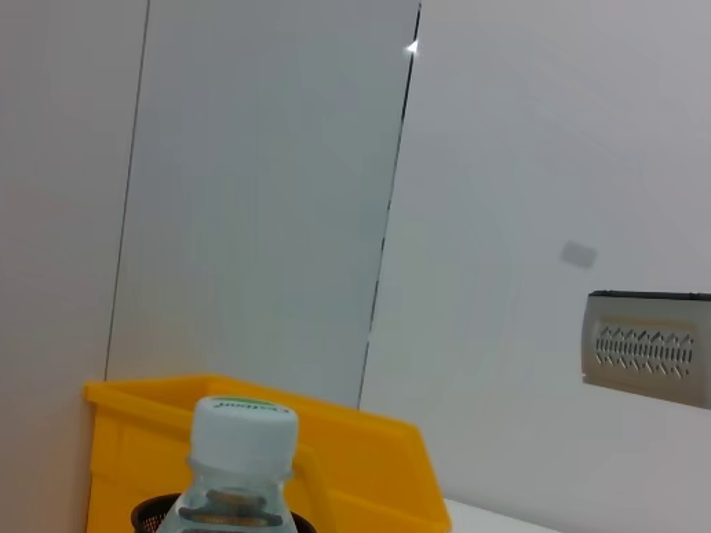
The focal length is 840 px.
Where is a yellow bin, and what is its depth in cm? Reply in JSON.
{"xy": [363, 485], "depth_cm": 59.0}
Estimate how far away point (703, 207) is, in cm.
74.3
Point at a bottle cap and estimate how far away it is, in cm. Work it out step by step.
Pixel: (240, 434)
Edge pixels: (192, 427), (295, 443)
Size in pixels = sqrt((295 - 192)^2 + (443 - 427)^2) = 104 px
Actual size ≈ 3.0 cm
Distance = focal length * actual size / size in pixels = 840 * 3.0 / 104 = 24.2 cm
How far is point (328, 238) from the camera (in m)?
0.80
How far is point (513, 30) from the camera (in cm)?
82.1
